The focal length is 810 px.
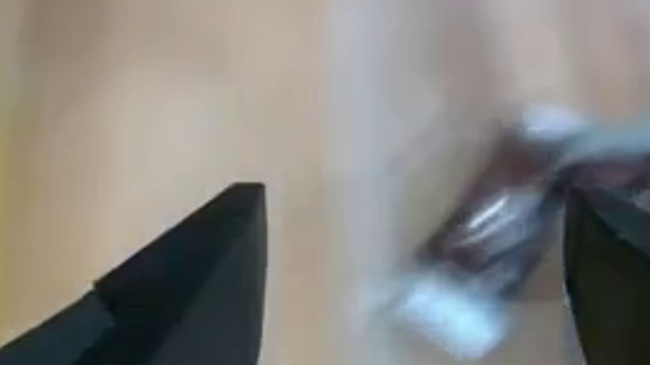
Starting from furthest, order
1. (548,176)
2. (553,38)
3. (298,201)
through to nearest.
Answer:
1. (553,38)
2. (298,201)
3. (548,176)

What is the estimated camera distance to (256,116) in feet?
0.900

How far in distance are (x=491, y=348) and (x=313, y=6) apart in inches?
5.44

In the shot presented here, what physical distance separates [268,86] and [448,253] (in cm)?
9.1

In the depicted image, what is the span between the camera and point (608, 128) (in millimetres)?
253

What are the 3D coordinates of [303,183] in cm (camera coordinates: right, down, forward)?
(-0.6, 0.0, 26.0)

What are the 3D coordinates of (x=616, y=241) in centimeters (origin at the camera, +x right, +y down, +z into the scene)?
(3.3, 0.6, 9.1)

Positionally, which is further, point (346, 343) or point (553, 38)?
point (553, 38)

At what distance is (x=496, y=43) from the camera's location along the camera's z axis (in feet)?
0.915

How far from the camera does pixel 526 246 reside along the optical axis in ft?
0.754

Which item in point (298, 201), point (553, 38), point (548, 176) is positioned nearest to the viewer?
point (548, 176)

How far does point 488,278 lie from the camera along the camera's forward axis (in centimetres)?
22.7

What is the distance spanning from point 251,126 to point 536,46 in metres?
0.102

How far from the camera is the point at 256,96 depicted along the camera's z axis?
278 mm

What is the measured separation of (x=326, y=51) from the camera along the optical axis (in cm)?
28.4

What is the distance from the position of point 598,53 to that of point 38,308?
198 millimetres

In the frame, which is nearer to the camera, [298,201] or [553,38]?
[298,201]

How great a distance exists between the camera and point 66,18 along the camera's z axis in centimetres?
30.3

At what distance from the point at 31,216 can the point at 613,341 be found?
212 mm

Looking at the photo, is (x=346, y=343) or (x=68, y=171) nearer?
(x=346, y=343)

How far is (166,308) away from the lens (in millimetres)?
72

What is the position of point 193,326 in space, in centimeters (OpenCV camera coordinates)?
(-1.1, 1.2, 7.2)

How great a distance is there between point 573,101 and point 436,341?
9.3cm
